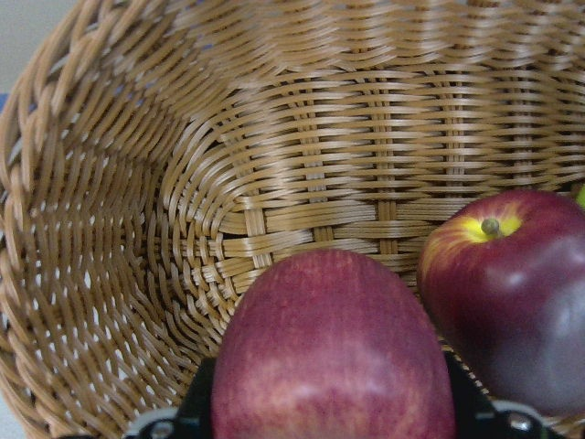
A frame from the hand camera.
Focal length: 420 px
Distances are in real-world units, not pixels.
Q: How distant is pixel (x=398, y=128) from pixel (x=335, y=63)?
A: 4.2 centimetres
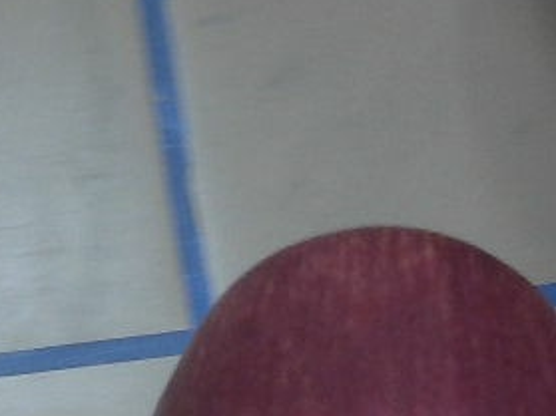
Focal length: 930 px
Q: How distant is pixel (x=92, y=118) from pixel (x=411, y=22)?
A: 11.7 centimetres
